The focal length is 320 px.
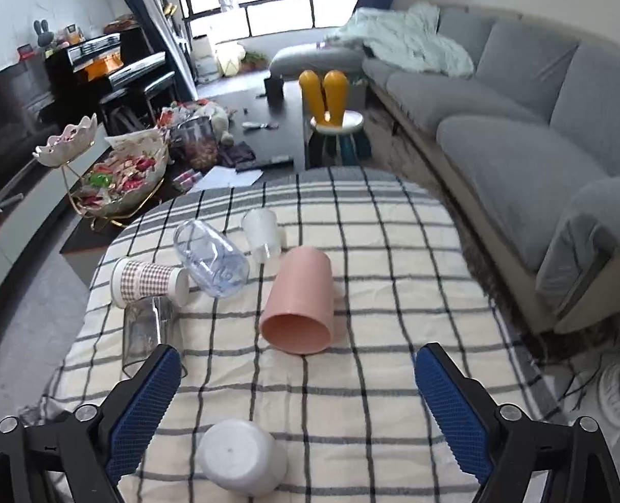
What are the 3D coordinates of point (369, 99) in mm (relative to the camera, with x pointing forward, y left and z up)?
(2202, -466, 1178)

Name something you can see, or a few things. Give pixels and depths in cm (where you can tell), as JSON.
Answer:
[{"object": "white cup", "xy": [241, 459], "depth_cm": 19.0}, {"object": "grey sofa", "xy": [549, 130], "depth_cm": 92.2}, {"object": "small translucent cup", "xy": [261, 229], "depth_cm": 41.7}, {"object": "patterned paper cup", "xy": [148, 281], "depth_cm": 35.0}, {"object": "clear glass", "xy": [148, 334]}, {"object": "checked tablecloth", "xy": [396, 421], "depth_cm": 25.9}]

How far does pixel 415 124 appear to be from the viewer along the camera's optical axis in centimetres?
121.0

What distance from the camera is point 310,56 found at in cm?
211.4

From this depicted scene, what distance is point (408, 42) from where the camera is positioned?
1.730 metres

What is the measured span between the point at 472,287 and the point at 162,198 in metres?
0.751

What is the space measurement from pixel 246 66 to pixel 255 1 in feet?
3.488

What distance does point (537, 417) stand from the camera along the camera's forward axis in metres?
0.221

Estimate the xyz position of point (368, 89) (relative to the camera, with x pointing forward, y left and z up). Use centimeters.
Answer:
(214.7, -45.8, 124.2)

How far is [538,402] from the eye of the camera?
0.749ft

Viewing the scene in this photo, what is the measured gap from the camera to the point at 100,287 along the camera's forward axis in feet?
1.399

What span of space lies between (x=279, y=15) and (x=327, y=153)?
3.637m

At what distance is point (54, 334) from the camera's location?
956 millimetres

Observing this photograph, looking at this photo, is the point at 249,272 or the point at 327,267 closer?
the point at 327,267

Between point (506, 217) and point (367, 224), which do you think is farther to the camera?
point (506, 217)

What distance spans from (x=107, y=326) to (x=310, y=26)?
4.847 meters

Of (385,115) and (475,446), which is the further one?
(385,115)

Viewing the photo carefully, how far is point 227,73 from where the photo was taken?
396.9 cm
